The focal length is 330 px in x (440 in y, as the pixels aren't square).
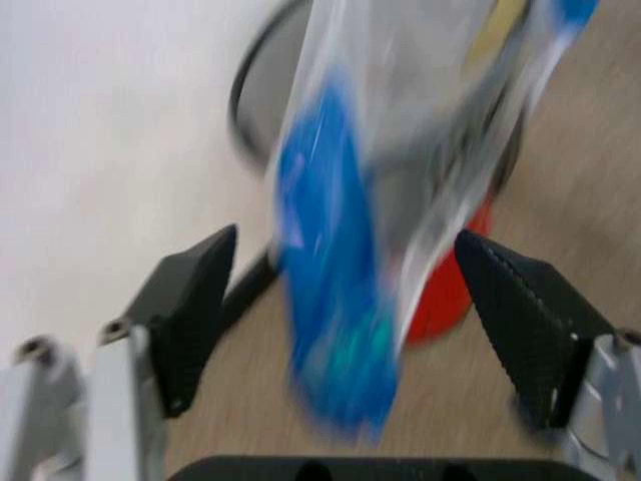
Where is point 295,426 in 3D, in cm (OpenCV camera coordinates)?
(-2.7, 17.0, 40.3)

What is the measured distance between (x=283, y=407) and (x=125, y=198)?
263 mm

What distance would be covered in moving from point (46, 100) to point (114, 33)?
7.2 cm

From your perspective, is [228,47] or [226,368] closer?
[228,47]

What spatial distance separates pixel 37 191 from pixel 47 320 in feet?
0.390

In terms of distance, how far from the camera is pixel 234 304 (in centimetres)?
49.5

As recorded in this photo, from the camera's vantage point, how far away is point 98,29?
0.905ft

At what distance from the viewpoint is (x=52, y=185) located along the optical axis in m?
0.305

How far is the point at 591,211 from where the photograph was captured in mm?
386

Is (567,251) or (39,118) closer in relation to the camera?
(39,118)

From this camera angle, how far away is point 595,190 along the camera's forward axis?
1.293 feet

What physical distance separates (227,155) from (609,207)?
1.491ft

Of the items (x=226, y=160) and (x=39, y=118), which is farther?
(x=226, y=160)

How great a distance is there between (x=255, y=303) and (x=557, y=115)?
48.1cm

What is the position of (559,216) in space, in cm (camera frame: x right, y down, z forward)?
(29.5, -2.4, 39.6)

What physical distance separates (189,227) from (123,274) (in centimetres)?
8.4

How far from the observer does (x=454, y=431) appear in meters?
0.341

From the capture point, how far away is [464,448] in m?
0.333

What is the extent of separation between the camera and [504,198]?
1.418ft

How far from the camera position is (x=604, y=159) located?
16.01 inches

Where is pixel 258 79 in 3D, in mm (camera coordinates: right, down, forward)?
(-67, -140, 370)
